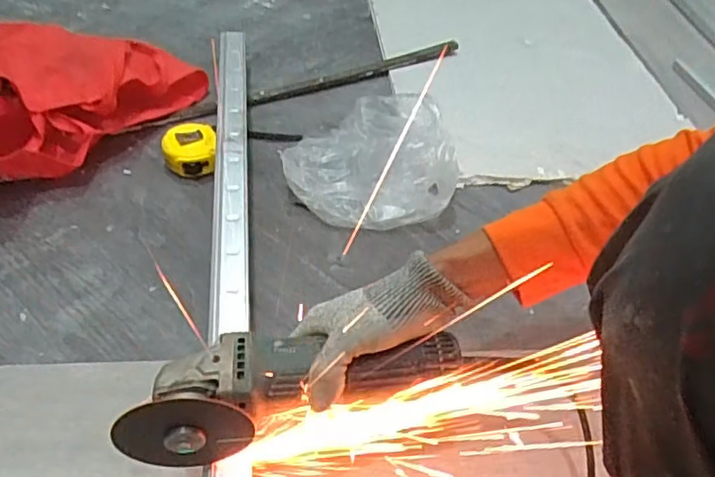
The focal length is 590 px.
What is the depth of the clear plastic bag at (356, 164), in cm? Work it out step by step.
Endpoints: (280, 159), (457, 159)
Real size ≈ 24.0 cm
Apparent size = 457 − 280 = 177 px
Depth = focal length × real size / apparent size = 590 × 24.0 / 177 = 80.0 cm
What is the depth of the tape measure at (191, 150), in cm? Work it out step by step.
Endpoints: (189, 122), (189, 178)
Real size ≈ 7.7 cm
Apparent size = 178 − 122 = 56 px
Depth = focal length × real size / apparent size = 590 × 7.7 / 56 = 81.1 cm
